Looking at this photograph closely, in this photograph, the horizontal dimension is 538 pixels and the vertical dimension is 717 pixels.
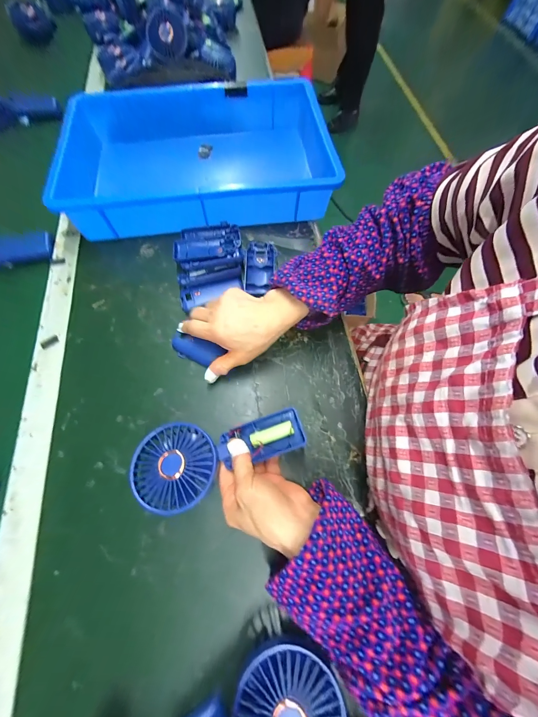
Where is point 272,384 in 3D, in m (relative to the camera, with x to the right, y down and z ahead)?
(0.005, 0.035, 0.357)

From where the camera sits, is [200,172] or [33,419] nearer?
[33,419]

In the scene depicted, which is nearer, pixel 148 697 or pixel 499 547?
pixel 499 547

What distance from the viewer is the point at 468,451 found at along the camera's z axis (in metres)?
0.173

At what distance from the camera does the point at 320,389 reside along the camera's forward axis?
1.164 ft

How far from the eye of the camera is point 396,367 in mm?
246

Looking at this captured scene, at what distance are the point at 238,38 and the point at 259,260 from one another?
756 millimetres

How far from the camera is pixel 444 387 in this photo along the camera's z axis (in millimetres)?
190

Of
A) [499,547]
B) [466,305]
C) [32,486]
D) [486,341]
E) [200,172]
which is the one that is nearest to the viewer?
[499,547]

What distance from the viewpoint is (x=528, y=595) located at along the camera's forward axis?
0.136 meters

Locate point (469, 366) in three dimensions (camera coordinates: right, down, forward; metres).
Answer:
(0.137, 0.005, 0.182)

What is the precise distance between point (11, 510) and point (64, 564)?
3.54 inches

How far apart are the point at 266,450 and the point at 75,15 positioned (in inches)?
50.05

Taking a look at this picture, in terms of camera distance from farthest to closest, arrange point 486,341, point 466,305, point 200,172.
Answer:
point 200,172
point 466,305
point 486,341

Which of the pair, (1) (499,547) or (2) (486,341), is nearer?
(1) (499,547)

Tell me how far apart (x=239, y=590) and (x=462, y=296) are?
0.350 meters

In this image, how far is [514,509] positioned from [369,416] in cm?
14.2

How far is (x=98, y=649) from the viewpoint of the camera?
25.2 centimetres

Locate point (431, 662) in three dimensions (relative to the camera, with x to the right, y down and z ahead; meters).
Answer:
(0.117, 0.220, 0.193)

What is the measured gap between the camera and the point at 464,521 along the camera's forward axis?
6.66 inches

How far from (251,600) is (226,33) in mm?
1168

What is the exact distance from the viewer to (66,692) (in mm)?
236

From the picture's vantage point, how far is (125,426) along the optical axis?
33.2 centimetres
